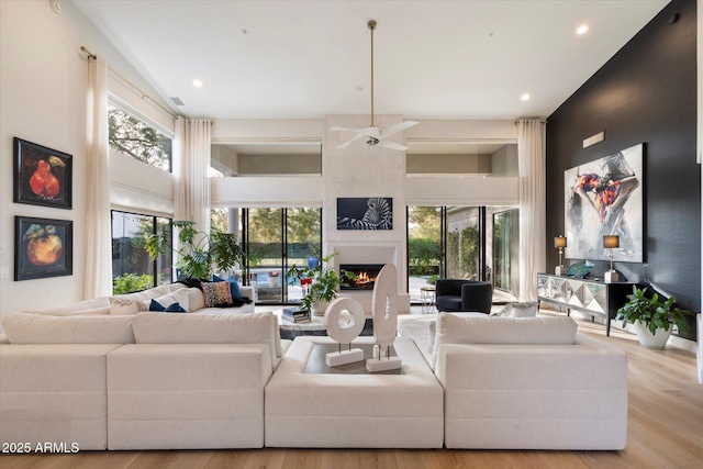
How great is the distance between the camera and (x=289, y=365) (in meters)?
2.48

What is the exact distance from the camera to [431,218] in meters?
7.52

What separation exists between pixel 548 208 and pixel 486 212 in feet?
4.01

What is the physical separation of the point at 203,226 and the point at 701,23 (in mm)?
7735

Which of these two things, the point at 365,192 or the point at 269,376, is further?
the point at 365,192

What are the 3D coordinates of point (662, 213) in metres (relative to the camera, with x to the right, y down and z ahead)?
(4.05, -0.27, 4.54)

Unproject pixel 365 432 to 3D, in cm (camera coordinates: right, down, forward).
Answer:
(8, 122, 216)

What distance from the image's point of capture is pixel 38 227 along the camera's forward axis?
3805 mm

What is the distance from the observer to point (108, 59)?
4984 millimetres

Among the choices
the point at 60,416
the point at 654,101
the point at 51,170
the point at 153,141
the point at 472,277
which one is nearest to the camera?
the point at 60,416

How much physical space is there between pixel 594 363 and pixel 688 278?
326 cm

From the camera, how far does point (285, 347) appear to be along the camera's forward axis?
3033 mm

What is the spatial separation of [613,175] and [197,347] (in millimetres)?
6141

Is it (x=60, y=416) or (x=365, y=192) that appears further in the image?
(x=365, y=192)

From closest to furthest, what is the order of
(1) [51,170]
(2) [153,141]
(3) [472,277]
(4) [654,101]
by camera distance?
(1) [51,170] → (4) [654,101] → (2) [153,141] → (3) [472,277]

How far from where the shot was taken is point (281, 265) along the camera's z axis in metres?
7.48

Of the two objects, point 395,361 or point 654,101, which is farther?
point 654,101

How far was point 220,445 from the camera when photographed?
218 centimetres

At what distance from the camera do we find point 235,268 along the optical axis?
24.0 ft

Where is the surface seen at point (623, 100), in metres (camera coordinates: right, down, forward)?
(4.08, -2.01, 5.25)

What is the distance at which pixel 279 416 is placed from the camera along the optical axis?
7.14ft

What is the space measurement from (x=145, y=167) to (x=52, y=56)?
214 centimetres

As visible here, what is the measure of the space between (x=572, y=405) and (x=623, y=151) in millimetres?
4662
